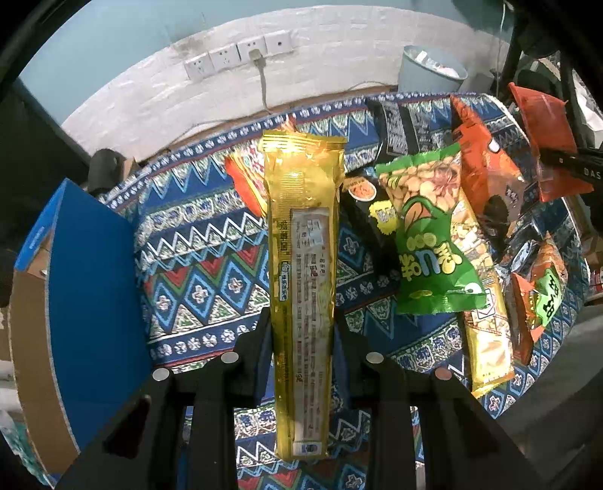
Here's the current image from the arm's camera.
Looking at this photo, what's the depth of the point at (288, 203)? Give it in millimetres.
96 mm
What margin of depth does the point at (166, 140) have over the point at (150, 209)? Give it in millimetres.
483 mm
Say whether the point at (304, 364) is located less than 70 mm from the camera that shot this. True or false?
false
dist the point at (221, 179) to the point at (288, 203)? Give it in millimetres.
200 mm
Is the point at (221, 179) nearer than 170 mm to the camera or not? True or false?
false
